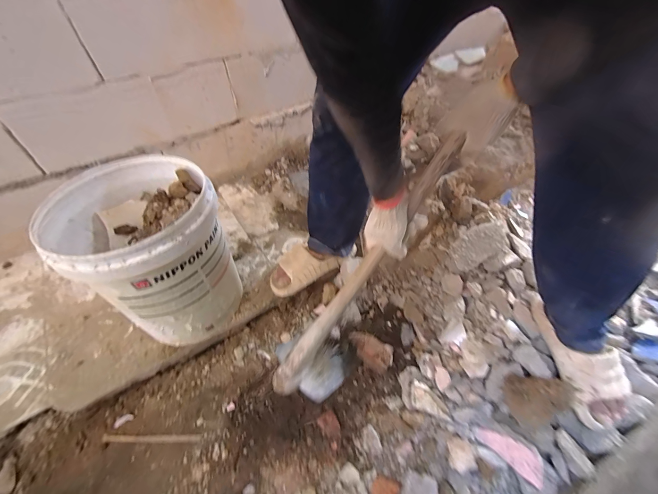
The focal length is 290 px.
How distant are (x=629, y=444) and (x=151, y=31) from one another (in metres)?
1.398

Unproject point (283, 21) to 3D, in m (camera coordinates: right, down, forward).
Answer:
(-0.145, -0.717, 0.917)

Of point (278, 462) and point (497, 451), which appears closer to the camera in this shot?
point (497, 451)

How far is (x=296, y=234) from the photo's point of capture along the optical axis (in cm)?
96.5

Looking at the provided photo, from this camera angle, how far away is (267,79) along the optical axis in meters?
0.987

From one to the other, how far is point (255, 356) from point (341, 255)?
1.230 ft

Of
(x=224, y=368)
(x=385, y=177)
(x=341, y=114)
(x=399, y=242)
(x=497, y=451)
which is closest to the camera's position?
(x=341, y=114)

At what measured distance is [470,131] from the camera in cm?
48.5

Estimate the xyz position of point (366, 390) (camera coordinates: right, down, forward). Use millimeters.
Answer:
(101, 383, 767)

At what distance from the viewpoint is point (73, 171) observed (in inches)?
33.39

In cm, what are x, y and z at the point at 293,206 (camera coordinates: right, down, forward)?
(-12.9, -14.6, 103.8)

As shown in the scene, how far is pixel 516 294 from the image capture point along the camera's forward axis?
748mm

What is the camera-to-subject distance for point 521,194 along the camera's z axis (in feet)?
3.345

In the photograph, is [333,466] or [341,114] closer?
[341,114]

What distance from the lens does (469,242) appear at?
31.52 inches

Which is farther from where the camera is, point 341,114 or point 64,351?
point 64,351

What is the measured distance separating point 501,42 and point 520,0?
37.06 inches

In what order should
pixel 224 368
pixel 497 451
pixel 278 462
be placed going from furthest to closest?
1. pixel 224 368
2. pixel 278 462
3. pixel 497 451

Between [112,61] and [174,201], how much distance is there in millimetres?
475

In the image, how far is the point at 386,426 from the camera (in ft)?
2.334

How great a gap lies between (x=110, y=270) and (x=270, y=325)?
1.522 feet

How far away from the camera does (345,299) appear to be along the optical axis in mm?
616

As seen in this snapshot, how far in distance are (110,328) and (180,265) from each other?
1.343 ft
